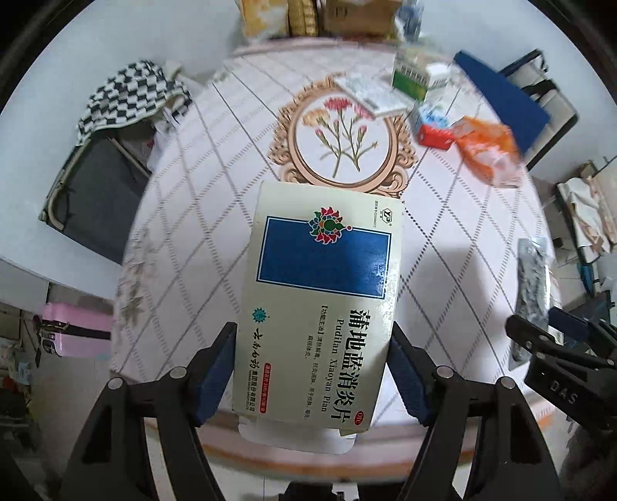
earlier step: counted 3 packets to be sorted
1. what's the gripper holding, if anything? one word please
box
2. Give me the range from the camera to the spot at (142, 168).
Approximately 81.2 cm
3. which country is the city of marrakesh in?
marrakesh is in morocco.
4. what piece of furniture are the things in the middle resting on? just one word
table
5. Is the point at (201, 216) more distant from the camera than 74 cm? (yes/no)
No
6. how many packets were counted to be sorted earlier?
3 packets
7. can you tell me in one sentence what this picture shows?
a black gripper is holding a white and blue box with chinese writing above a table with a diamond-patterned cloth and some packets at the far end.
